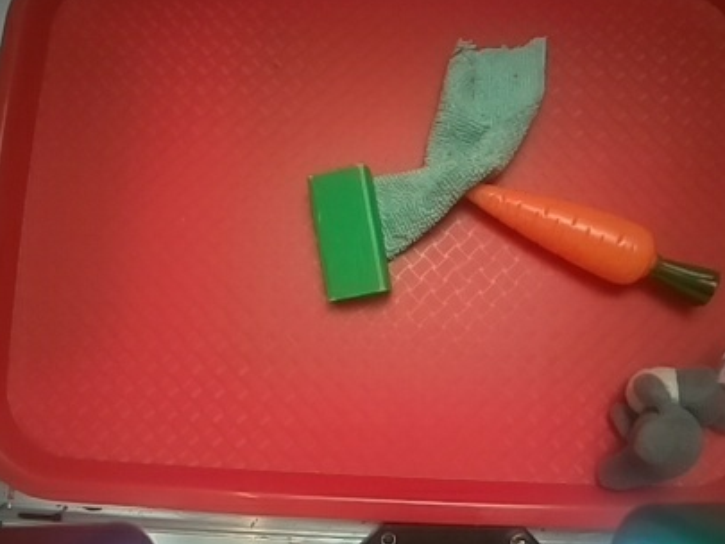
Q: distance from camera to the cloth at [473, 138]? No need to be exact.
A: The camera sees the cloth at [473, 138] at a depth of 32 cm.
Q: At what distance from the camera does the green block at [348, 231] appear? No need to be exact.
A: From where the picture was taken, the green block at [348, 231] is about 31 cm away.
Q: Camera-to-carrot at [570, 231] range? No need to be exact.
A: The carrot at [570, 231] lies at roughly 30 cm from the camera.
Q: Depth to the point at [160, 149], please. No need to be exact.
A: The point at [160, 149] has a depth from the camera of 33 cm.
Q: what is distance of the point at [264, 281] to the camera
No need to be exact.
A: As far as I can tell, the point at [264, 281] is 31 cm from the camera.
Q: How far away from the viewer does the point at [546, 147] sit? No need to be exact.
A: Looking through the camera, the point at [546, 147] is about 32 cm away.
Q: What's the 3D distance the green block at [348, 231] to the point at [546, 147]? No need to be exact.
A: The segment joining the green block at [348, 231] and the point at [546, 147] has a length of 12 cm.
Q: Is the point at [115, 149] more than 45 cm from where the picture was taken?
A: no
